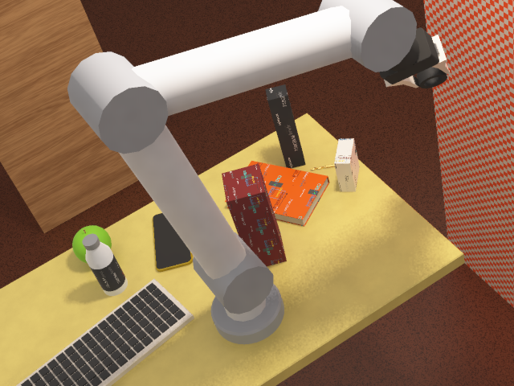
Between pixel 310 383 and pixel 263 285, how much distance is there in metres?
0.953

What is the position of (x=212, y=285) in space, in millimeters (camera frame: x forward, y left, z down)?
(1423, 75, 155)

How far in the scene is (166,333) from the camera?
1.543m

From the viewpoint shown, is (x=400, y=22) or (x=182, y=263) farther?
(x=182, y=263)

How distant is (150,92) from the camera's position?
1098 mm

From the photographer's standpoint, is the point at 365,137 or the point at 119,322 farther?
the point at 365,137

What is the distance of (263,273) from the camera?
1.417 metres

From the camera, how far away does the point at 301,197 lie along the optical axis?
5.553 ft

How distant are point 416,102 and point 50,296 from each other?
5.579ft

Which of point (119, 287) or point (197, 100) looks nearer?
point (197, 100)

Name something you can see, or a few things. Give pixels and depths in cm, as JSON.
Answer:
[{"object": "box", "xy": [347, 165], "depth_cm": 164.7}, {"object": "phone", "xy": [169, 246], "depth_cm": 169.9}]

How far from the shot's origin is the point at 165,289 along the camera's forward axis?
1.615 m

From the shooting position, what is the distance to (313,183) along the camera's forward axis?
1711 mm

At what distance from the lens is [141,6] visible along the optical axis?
3839 millimetres

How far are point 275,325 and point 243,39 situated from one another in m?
0.560

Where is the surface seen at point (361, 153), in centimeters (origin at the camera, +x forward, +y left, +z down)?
(287.0, -35.1, -13.2)

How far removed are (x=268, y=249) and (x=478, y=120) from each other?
678mm

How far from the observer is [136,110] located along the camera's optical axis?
110.1 cm
